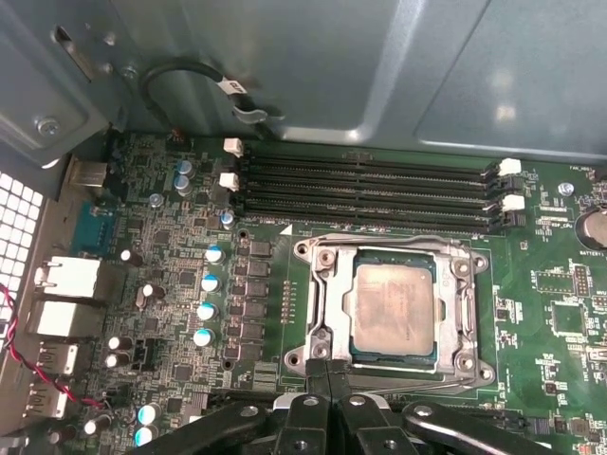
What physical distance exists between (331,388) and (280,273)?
0.255ft

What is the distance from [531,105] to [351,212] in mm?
98

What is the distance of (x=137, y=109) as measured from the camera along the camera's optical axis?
0.191 metres

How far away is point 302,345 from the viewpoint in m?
0.186

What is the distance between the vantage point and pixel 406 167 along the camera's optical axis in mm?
210

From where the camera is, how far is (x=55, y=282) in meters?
0.163

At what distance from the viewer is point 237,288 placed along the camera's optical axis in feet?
0.631

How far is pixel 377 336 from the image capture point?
18.0 centimetres

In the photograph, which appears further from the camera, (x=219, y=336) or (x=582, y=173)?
(x=582, y=173)

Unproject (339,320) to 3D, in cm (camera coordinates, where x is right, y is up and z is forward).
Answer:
(1.8, -4.3, 18.3)

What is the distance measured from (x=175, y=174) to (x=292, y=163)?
66 mm

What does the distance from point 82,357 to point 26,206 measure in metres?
0.073

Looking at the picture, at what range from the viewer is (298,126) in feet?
0.693

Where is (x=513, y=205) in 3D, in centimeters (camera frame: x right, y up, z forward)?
(10.8, 1.3, 19.0)

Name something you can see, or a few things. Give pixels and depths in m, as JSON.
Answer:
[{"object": "cpu cover", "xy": [353, 305], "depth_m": 0.185}, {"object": "green board", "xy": [172, 295], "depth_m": 0.192}]

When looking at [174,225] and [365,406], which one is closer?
[365,406]

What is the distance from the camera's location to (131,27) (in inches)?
5.74

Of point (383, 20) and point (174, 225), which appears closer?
point (383, 20)
